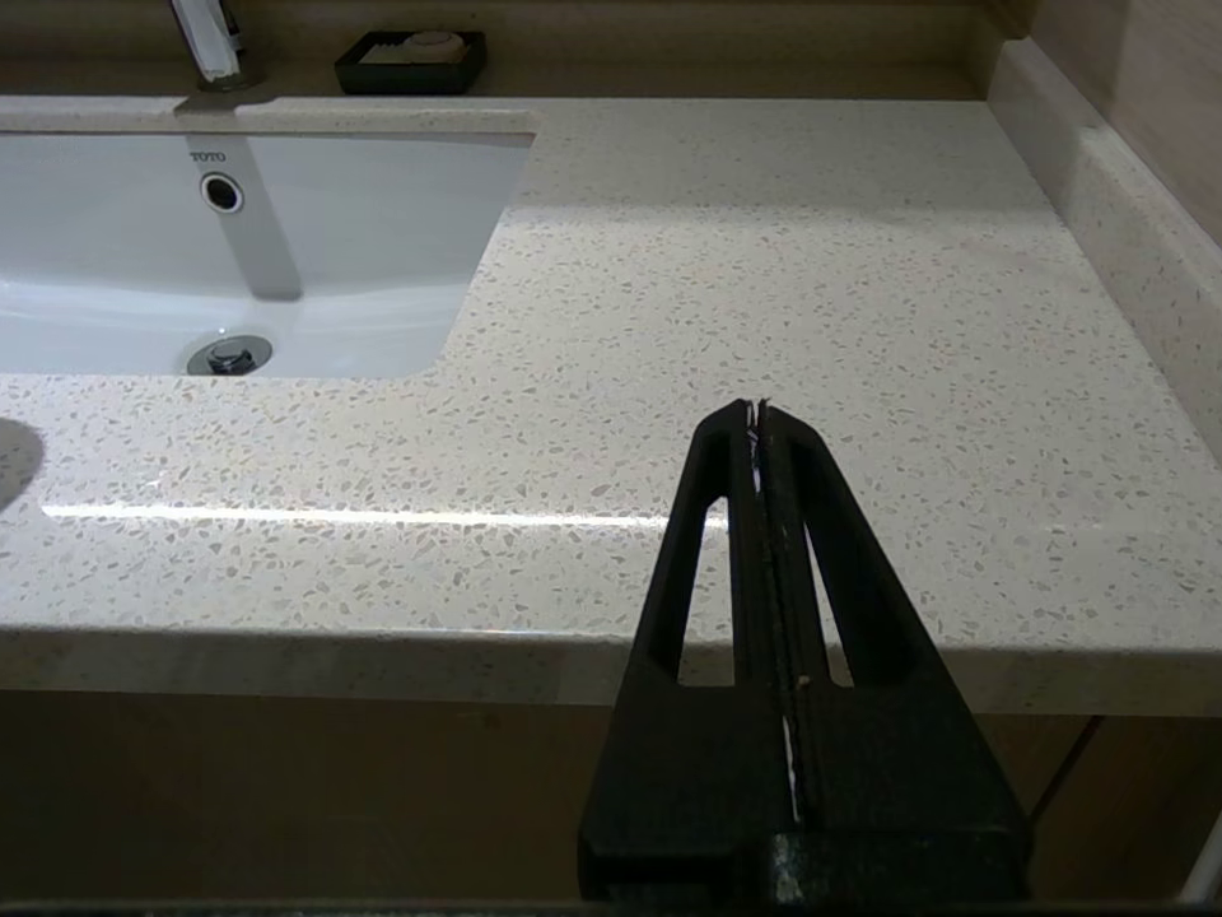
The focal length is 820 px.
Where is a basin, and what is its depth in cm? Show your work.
Pixel: (131, 217)
Edge pixels: (203, 136), (203, 344)
Size in pixels = 344 - 136 = 208 px
Real size ~ 13.5 cm
Depth = focal length * real size / size in pixels = 820 * 13.5 / 208 = 53.2 cm
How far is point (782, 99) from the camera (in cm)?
51.0
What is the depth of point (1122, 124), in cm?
37.4
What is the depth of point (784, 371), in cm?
31.3
